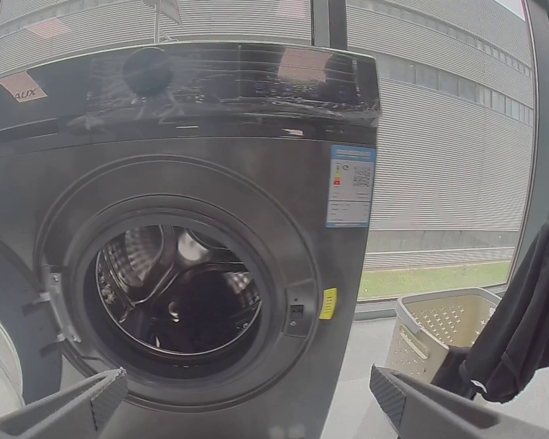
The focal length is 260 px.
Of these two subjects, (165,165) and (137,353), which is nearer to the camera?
(165,165)

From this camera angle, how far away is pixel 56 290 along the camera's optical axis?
309mm

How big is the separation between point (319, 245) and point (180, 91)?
0.869 ft

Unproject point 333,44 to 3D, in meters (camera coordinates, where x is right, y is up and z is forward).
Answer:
(0.208, 0.586, 0.781)

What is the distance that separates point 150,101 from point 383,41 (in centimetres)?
108.3

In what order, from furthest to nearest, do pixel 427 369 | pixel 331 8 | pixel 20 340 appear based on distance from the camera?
pixel 331 8 > pixel 427 369 > pixel 20 340

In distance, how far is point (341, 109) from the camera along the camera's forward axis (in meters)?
0.311

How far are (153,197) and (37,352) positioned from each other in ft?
0.981

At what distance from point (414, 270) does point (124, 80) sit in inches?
53.91

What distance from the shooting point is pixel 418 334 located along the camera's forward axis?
532mm

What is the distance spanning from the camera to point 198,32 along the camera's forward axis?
0.814 metres

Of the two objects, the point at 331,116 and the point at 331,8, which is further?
the point at 331,8

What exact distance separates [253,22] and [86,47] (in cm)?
64.6

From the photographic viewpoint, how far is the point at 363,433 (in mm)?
570

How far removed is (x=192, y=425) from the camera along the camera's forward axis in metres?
0.406

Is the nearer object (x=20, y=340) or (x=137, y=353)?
(x=20, y=340)

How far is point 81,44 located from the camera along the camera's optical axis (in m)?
0.738

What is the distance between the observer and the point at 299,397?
1.406ft

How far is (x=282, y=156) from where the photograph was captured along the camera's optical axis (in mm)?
321

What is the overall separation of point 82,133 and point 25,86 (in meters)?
0.123

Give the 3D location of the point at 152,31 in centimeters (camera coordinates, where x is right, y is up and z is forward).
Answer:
(-43.0, 71.4, 78.6)

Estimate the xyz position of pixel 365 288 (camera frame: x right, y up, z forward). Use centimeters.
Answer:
(43.6, -32.2, 118.9)

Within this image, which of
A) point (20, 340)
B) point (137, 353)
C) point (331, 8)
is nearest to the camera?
point (20, 340)
